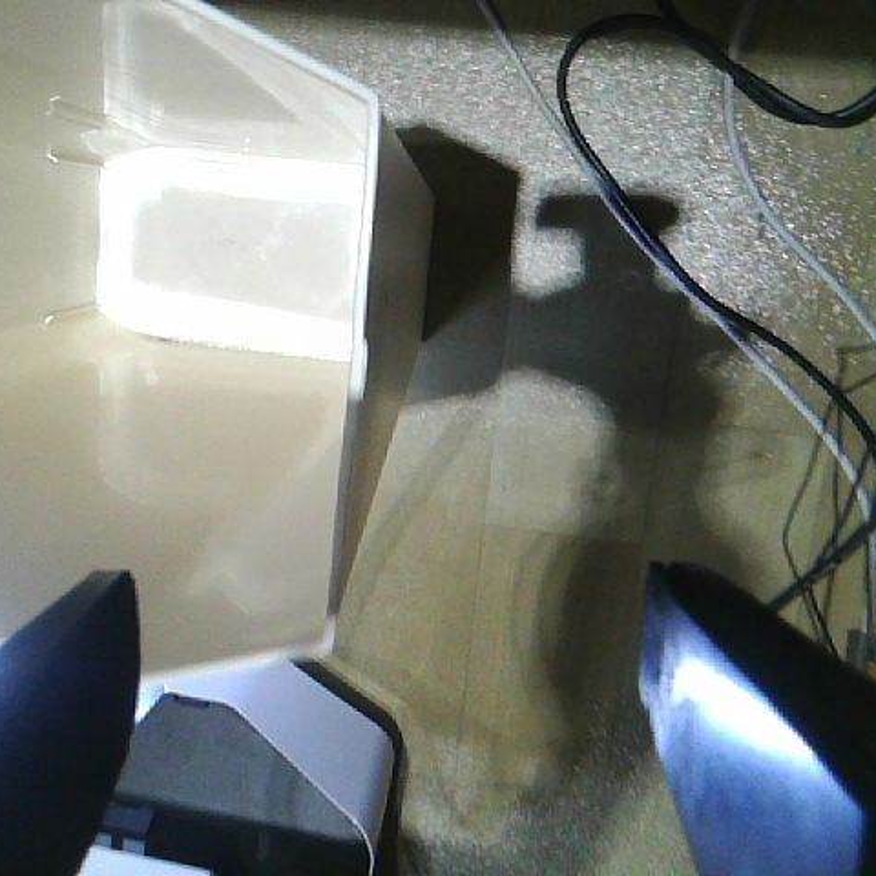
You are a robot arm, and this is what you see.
required lateral move for the bin seen at (x=33, y=420): left
jaw tips to the bin seen at (x=33, y=420) forward along the gripper's pointing direction (centimeters): 35.5
